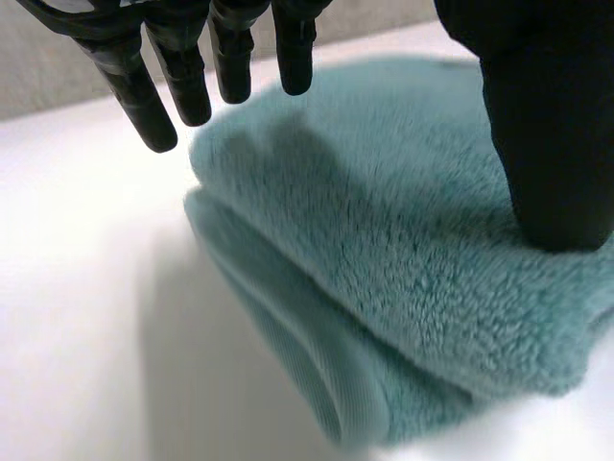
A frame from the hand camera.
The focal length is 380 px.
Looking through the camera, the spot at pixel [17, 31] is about 0.516 m away.
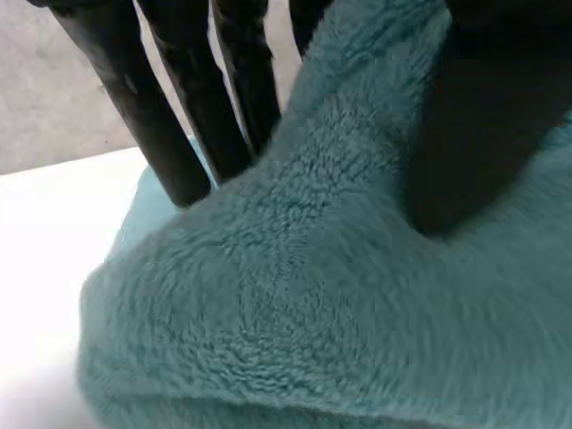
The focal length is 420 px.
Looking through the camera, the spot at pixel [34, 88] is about 0.618 m away.
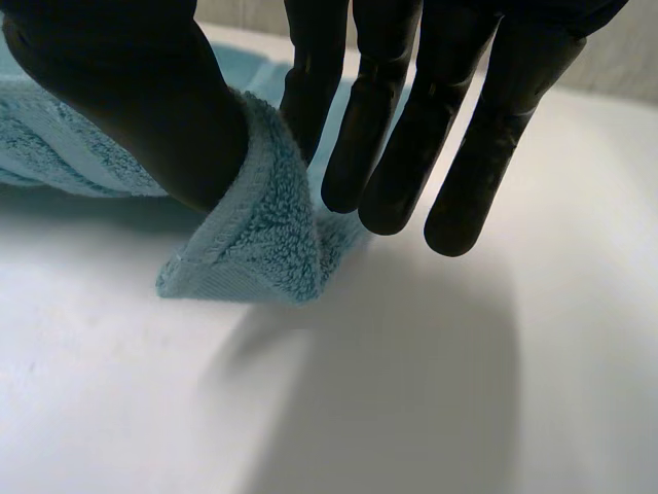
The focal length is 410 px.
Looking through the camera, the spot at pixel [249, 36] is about 0.640 m away.
